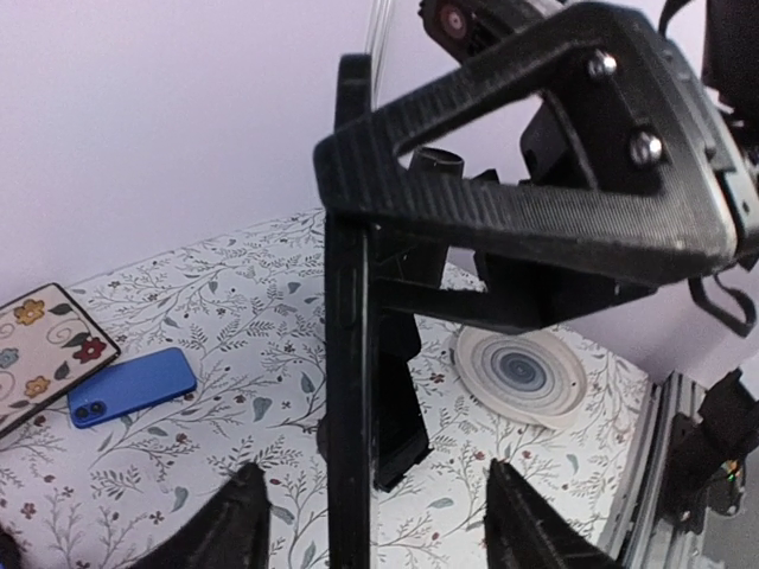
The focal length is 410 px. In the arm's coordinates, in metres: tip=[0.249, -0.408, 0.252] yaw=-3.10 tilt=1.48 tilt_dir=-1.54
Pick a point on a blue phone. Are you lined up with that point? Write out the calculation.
Blue phone: at (131, 388)
Spot straight below the gripper: below the image
Gap right in the image ≈ -0.221 m
Gap up in the image ≈ 0.198 m
Image right, in the arm's axes = (cos(yaw), sin(yaw)) = (cos(-3.10), sin(-3.10)) = (-0.999, -0.042)
Image up, in the arm's axes = (-sin(yaw), cos(yaw)) = (0.042, -0.999)
Move = gap right * image right + gap up * image up = -0.221 * (-0.999, -0.042) + 0.198 * (0.042, -0.999) = (0.229, -0.189) m
New position = tip + move = (0.249, -0.408) + (0.229, -0.189) = (0.478, -0.597) m
Distance to move = sqrt(0.229^2 + (-0.189)^2) = 0.297 m
Lined up (within 0.02 m)? 0.297 >= 0.02, so no
